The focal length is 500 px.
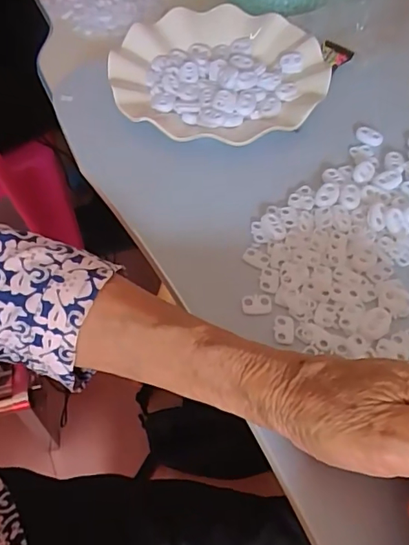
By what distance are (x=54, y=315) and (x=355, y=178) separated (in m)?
0.24

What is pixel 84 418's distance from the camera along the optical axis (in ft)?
3.37

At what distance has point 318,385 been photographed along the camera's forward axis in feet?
0.73

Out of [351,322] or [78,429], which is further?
[78,429]

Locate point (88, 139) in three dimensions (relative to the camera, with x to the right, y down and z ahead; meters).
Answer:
(-0.100, -0.114, 0.429)

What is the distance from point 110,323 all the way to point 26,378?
886 mm

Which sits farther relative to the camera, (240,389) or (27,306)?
(27,306)

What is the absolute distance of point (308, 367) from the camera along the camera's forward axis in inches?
9.05

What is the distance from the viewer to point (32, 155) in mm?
903

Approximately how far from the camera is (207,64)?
43.4 centimetres

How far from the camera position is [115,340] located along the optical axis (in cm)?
27.0

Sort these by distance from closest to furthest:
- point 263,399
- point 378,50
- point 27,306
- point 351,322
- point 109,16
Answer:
1. point 263,399
2. point 27,306
3. point 351,322
4. point 378,50
5. point 109,16

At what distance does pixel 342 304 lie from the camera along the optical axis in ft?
1.03

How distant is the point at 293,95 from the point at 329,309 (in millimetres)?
201

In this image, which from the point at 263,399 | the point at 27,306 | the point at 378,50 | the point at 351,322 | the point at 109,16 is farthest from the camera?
the point at 109,16

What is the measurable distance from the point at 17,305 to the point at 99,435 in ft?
2.69

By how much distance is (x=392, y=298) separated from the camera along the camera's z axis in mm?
311

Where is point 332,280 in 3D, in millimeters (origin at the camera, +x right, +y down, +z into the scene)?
(82, 5, 323)

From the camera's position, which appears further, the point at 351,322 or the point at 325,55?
the point at 325,55

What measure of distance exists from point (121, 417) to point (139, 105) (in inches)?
30.15

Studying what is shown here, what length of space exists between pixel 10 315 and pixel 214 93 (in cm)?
23.9

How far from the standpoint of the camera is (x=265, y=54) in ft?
1.49

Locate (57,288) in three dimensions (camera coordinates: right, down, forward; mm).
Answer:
(-81, 9, 276)
